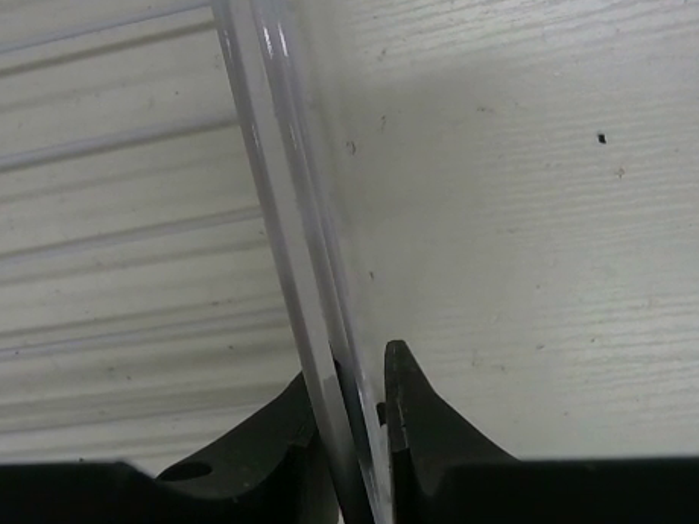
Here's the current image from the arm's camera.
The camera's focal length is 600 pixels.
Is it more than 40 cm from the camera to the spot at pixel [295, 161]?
No
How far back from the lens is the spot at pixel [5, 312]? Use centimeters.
The spot at pixel [5, 312] sits about 23.5 cm away.
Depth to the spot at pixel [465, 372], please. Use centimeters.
About 21.4 cm.
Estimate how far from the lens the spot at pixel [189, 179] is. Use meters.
It's about 0.207 m away.
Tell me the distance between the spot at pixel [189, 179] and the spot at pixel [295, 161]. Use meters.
That's roughly 0.038 m.
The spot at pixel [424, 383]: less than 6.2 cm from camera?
No
